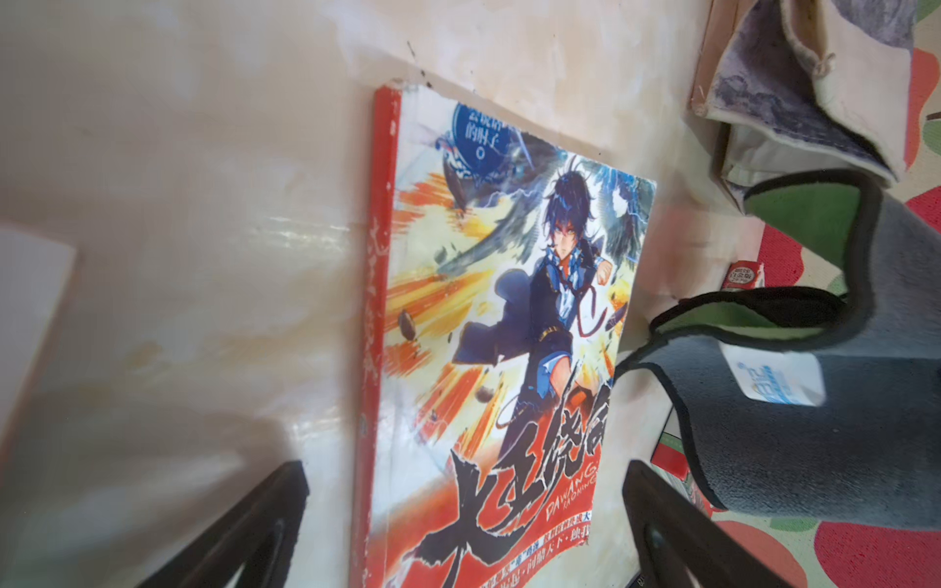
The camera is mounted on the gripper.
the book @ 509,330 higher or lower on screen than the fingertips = higher
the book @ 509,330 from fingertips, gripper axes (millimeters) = right 18; up 15; forward 47
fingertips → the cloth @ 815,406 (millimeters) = 197
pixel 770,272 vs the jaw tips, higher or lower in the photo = higher
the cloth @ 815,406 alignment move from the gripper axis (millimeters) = right 182; down 41
